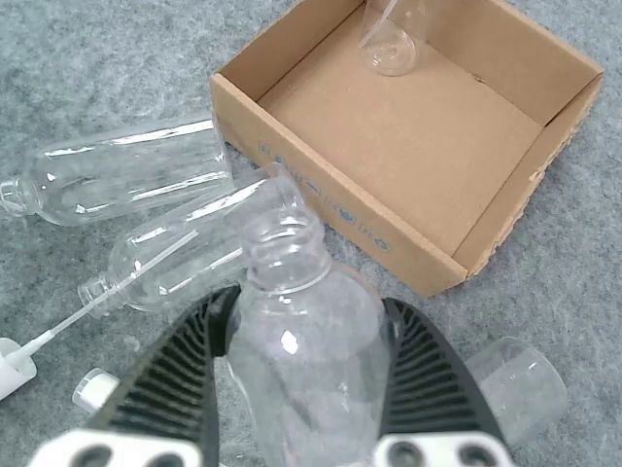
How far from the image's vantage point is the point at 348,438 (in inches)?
4.64

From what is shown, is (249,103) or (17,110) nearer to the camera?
(249,103)

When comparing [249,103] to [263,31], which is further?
[263,31]

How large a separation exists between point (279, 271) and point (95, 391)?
127 millimetres

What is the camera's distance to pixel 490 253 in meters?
0.202

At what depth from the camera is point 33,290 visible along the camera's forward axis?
221 mm

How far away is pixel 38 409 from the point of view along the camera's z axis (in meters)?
0.202

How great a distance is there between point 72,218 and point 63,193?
17 mm

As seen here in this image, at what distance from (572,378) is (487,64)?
20.7cm

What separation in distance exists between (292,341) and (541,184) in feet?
0.756

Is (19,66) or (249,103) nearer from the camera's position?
(249,103)

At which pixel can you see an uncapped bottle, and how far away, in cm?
(302,370), 11.7 cm

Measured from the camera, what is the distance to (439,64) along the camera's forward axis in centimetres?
31.0

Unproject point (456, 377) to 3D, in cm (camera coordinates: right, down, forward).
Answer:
(2.8, 3.0, 9.2)

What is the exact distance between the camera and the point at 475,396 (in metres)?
0.087

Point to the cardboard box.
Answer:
(321,208)

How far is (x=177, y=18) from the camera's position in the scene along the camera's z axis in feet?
0.978

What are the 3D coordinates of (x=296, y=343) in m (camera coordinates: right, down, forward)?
(-0.006, 0.029, 0.117)

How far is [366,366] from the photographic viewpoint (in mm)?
117
